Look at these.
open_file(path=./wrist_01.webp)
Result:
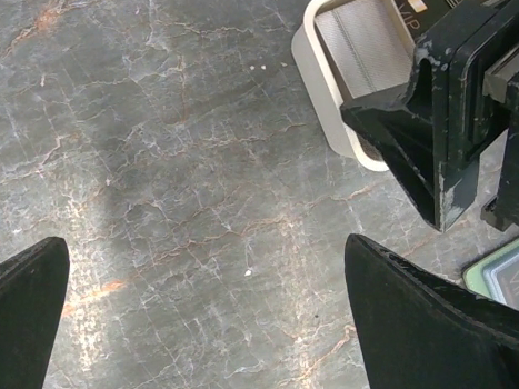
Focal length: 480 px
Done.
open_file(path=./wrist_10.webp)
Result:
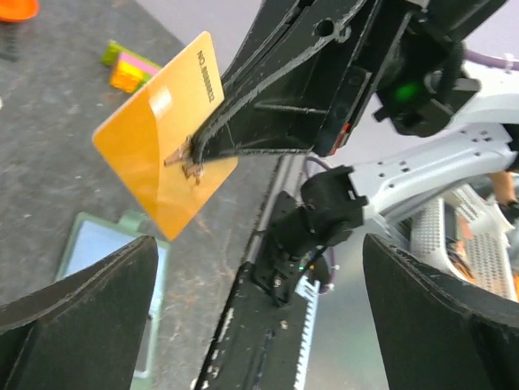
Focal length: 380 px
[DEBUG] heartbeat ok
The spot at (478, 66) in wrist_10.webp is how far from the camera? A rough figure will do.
Depth: 33cm.

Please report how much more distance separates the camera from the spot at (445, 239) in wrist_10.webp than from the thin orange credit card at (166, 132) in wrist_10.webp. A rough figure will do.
About 62cm.

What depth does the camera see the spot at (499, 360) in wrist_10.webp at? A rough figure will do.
About 6cm.

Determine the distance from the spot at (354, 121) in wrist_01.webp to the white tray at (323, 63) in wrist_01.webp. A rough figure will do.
Just about 6cm.

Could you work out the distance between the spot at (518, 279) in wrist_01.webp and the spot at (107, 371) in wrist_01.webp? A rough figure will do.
About 28cm, straight-line.

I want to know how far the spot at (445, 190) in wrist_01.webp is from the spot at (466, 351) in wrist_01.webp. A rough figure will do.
Around 11cm.

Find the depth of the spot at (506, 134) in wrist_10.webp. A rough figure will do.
It's 45cm away.

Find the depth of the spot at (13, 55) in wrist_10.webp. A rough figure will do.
It's 44cm away.

